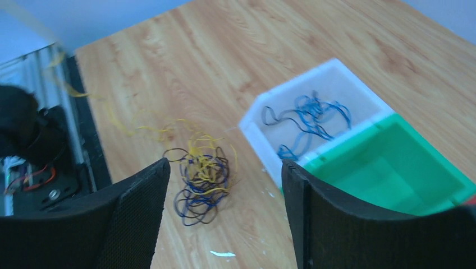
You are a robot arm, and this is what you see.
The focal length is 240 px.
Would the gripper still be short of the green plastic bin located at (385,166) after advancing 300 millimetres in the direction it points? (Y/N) N
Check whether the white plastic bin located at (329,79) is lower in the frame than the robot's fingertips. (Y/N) N.
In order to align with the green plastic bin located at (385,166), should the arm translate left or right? Measured against the claw, the green plastic bin located at (385,166) lies right.
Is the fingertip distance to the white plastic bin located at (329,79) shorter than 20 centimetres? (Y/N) N
